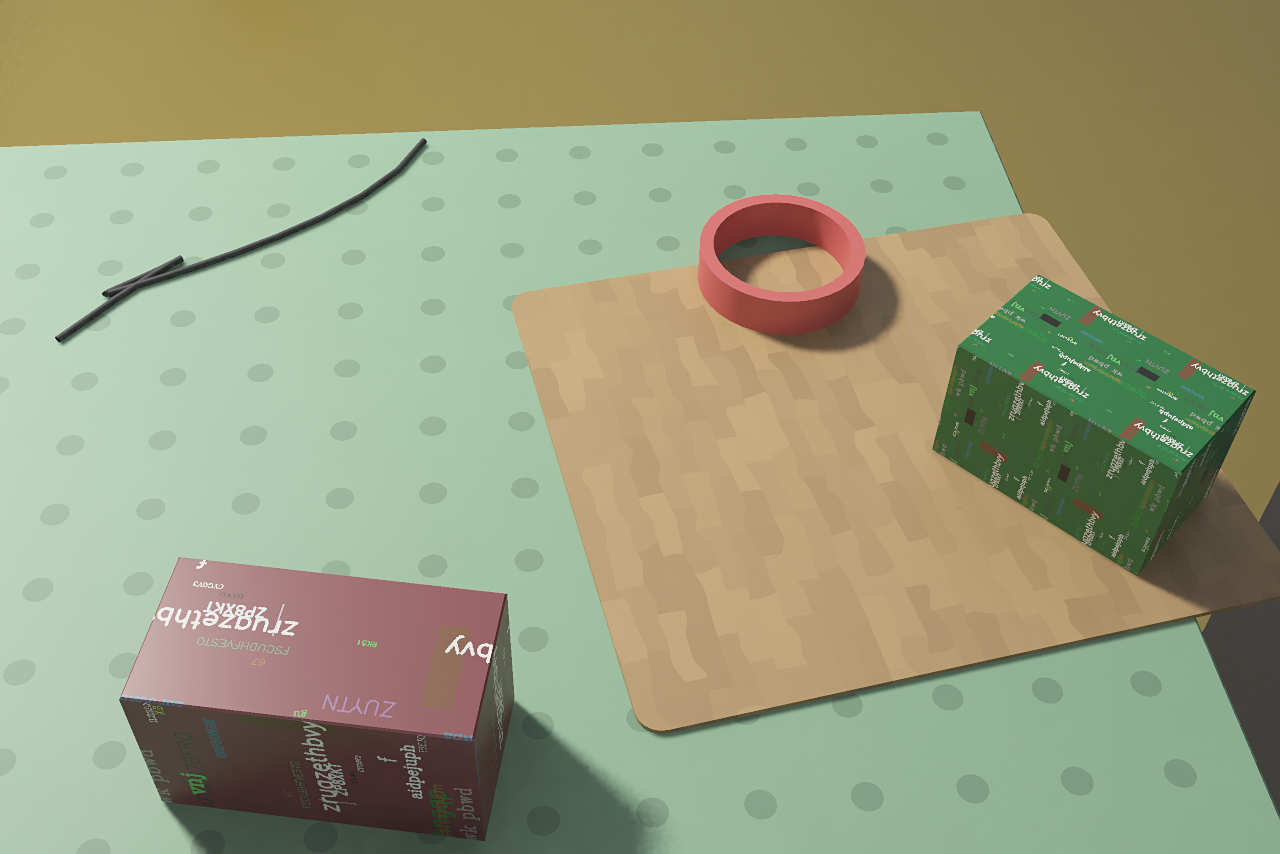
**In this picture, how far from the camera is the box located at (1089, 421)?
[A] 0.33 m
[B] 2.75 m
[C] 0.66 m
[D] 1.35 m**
C

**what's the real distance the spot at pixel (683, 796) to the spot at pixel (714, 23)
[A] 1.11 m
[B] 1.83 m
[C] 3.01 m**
B

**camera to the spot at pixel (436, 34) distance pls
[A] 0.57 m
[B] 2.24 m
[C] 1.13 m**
B

